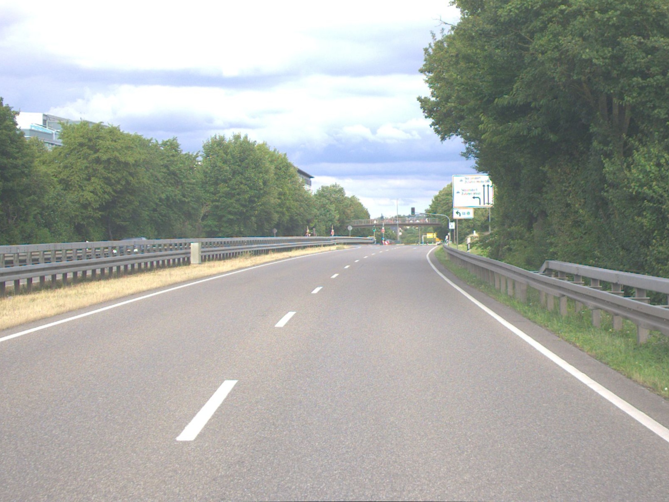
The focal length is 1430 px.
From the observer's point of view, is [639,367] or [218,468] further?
[639,367]

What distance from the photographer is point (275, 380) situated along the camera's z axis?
14146 millimetres

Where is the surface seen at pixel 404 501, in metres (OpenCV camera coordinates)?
(0.39, 1.39, 8.00)

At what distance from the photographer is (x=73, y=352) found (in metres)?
17.1

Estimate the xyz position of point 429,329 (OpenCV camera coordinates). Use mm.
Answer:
(1412, 1160, 21273)

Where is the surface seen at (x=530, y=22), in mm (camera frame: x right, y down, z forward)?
(4498, -5207, 32830)

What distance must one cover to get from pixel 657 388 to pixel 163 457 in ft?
19.6

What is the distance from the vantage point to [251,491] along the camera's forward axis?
27.4 feet

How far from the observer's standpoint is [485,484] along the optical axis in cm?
853

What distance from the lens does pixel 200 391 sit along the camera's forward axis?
521 inches

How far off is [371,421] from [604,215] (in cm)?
2393

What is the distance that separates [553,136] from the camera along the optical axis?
38.1 meters

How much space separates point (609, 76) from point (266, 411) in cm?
1781

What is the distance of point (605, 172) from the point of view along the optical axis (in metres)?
32.7

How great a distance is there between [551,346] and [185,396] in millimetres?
7010

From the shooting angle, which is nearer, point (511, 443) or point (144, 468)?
point (144, 468)

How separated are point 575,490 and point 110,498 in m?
2.69

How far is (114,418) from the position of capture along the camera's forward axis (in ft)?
37.4

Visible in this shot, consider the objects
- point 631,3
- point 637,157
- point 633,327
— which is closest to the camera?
point 633,327

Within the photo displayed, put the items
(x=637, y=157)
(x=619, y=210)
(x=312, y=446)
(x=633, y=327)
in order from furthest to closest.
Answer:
(x=619, y=210) > (x=637, y=157) > (x=633, y=327) > (x=312, y=446)

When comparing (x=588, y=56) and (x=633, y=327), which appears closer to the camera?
(x=633, y=327)

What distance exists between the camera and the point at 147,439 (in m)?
10.4

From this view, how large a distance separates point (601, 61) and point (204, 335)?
451 inches
